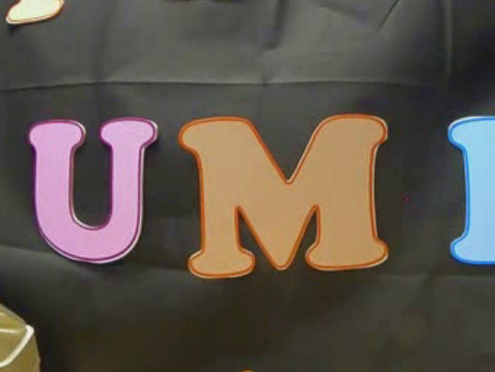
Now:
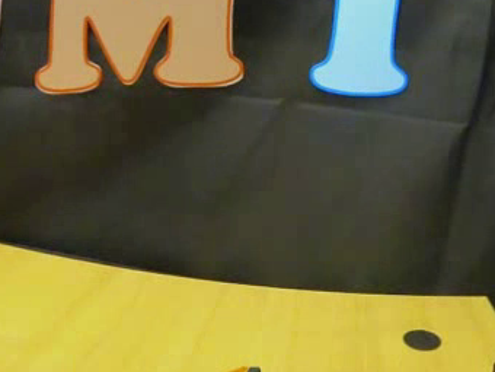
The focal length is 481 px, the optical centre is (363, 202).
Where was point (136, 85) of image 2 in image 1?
[289, 269]
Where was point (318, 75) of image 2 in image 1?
[458, 249]
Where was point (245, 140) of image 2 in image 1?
[400, 313]
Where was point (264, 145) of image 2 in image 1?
[418, 315]
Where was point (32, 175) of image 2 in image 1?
[184, 348]
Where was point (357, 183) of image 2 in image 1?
out of view
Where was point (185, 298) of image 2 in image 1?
out of view
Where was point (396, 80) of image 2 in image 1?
out of view
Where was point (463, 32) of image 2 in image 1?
out of view
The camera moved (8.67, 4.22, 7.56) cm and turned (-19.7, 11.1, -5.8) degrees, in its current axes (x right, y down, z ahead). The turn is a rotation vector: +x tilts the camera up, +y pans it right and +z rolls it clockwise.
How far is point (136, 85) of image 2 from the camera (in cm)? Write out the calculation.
Same point in image 1: (289, 269)
Lens distortion: too large to triangulate
Estimated depth ~ 70.1 cm
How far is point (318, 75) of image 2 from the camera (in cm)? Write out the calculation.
Same point in image 1: (458, 249)
Lens distortion: too large to triangulate
Estimated depth ~ 73.9 cm
